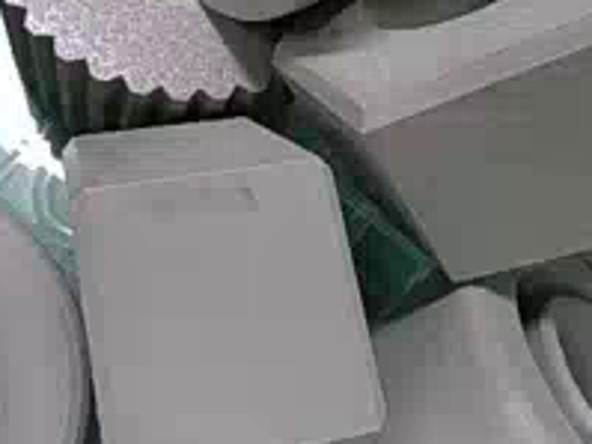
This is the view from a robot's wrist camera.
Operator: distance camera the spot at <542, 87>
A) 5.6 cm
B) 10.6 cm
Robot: B
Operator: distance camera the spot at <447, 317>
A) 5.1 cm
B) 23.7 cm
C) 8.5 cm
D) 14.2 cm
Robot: D
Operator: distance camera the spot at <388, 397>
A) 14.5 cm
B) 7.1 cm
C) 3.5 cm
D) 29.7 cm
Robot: A
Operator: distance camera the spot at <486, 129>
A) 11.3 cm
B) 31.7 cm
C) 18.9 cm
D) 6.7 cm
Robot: A
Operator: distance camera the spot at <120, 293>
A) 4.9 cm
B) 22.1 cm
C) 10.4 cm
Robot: C
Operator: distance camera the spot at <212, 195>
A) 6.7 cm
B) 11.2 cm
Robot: B
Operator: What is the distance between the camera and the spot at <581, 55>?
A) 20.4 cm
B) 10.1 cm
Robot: B
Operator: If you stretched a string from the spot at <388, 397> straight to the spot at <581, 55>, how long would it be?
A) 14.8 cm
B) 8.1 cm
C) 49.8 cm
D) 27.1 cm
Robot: B
